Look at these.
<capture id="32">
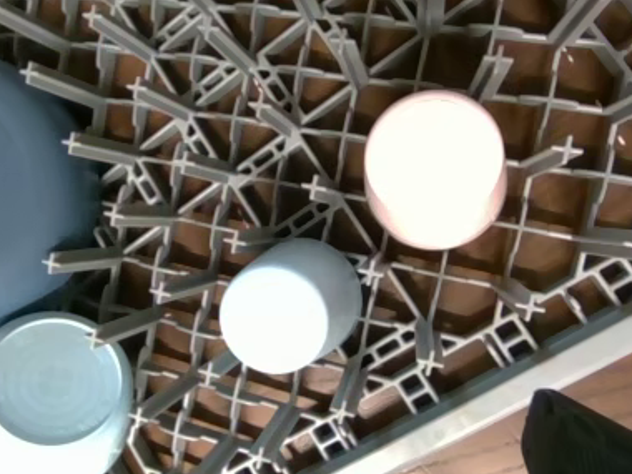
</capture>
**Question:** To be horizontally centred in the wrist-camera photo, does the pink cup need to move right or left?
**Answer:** left

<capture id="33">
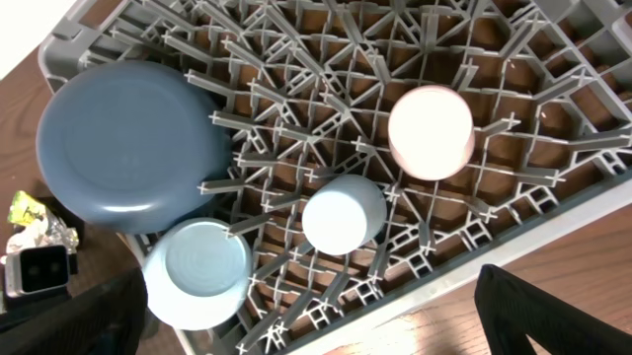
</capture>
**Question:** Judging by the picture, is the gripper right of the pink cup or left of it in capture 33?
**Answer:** left

